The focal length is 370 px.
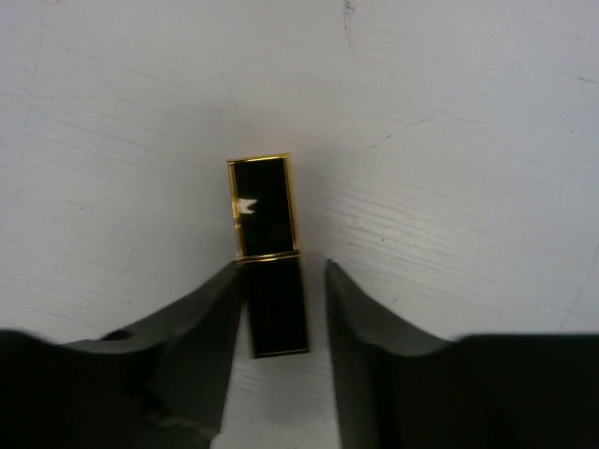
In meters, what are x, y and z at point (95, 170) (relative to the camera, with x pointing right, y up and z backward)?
(-0.086, 0.025, -0.153)

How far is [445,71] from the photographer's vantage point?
0.493ft

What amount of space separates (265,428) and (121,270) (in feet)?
0.303

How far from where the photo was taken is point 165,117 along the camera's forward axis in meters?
0.152

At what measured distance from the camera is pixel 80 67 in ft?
0.495

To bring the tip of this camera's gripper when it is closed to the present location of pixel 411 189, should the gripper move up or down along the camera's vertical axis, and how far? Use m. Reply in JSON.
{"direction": "up", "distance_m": 0.033}

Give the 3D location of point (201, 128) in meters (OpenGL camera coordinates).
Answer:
(-0.041, 0.042, -0.152)

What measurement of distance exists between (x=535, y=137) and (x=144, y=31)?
6.64 inches

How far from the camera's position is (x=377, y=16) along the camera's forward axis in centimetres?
14.9

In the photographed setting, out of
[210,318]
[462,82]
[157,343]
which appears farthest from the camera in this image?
[462,82]

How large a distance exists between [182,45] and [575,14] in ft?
0.530

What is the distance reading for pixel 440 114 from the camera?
0.497 ft

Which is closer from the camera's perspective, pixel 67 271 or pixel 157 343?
pixel 157 343

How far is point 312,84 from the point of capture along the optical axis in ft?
0.495

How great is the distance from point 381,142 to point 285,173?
1.87 inches

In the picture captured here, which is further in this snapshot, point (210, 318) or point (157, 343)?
point (210, 318)

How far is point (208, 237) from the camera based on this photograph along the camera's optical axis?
0.154 metres

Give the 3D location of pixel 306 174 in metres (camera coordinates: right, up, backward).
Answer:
(0.003, 0.023, -0.153)

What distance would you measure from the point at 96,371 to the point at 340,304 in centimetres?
6.5

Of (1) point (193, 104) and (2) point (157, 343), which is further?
(1) point (193, 104)

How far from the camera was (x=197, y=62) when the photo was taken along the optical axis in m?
0.151

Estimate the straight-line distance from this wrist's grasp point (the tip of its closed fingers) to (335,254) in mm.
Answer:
23

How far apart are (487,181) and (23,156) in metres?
0.195

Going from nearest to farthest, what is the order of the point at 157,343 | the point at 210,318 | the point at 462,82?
the point at 157,343, the point at 210,318, the point at 462,82

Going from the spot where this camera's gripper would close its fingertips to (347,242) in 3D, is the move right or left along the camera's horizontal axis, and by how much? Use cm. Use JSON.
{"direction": "right", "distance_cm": 2.6}

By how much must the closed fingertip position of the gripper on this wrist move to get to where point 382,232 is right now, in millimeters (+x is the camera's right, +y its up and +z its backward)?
(41, 15, -5)

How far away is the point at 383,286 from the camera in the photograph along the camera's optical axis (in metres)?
0.155
